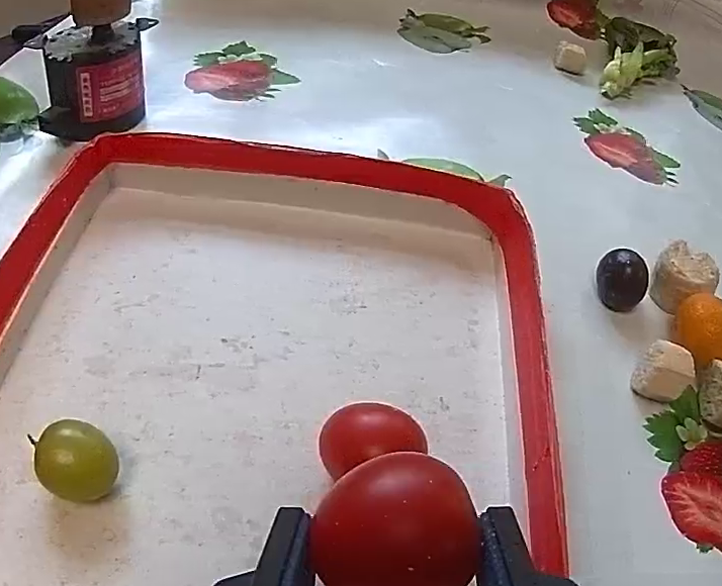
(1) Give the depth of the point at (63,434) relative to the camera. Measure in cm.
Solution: Roughly 17.5 cm.
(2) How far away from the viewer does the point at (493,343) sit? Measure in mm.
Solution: Roughly 255 mm.
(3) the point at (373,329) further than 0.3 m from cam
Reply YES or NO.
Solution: NO.
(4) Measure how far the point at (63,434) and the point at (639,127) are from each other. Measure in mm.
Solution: Roughly 436 mm.
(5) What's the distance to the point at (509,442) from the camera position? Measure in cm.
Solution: Roughly 22.0 cm.
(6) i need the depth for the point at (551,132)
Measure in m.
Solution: Roughly 0.398 m.
